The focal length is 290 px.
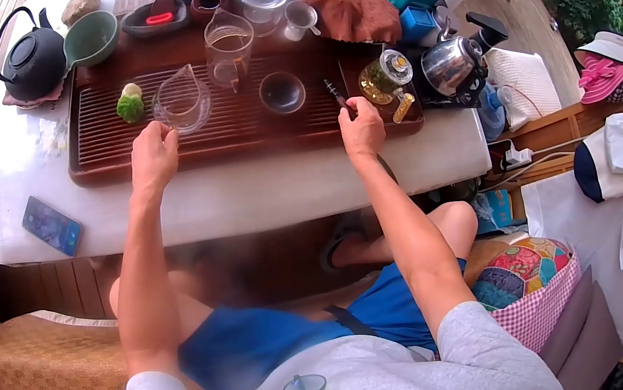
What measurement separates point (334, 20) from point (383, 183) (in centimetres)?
34.1

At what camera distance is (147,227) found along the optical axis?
0.997 ft

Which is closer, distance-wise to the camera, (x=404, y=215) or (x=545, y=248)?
(x=404, y=215)

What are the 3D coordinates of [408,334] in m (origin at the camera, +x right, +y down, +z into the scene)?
(0.197, 0.279, 0.497)

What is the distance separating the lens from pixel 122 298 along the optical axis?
0.284 m

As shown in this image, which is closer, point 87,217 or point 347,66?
point 87,217

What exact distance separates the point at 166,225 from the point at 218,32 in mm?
356

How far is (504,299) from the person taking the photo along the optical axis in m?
0.549

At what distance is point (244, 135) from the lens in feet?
1.729

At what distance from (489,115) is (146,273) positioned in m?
1.077

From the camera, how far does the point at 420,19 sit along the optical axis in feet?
1.961

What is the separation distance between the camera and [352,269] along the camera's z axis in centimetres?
96.8

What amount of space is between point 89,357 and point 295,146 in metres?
0.697

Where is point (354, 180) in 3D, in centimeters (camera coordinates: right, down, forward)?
(8.9, -2.9, 57.8)

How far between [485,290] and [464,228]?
22.5 centimetres

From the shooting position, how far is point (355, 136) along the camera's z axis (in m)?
0.491

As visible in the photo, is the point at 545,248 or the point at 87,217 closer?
the point at 87,217

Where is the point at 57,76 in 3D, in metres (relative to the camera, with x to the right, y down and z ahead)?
(-0.540, -0.242, 0.389)

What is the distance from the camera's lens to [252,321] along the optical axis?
1.546 ft

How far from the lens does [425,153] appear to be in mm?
665

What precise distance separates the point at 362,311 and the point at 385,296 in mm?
72
